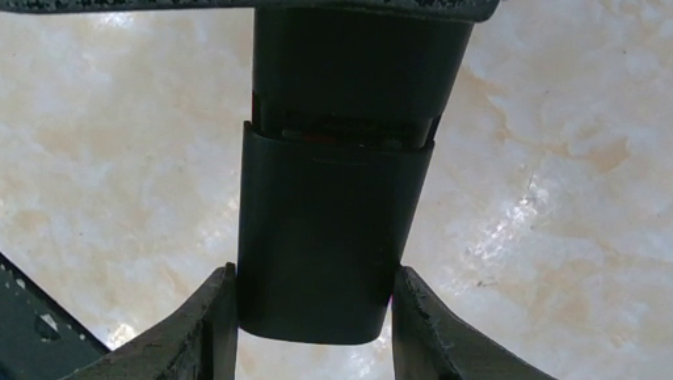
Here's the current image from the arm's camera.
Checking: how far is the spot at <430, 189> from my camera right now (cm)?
About 29.5 cm from the camera.
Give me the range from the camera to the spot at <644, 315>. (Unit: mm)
The spot at <644, 315> sits about 293 mm away.
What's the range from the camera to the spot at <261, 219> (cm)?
Close to 12.2 cm.
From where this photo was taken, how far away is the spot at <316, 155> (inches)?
Around 4.4 in.
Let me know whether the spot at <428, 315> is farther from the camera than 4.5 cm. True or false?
True
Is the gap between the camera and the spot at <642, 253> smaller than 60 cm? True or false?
True
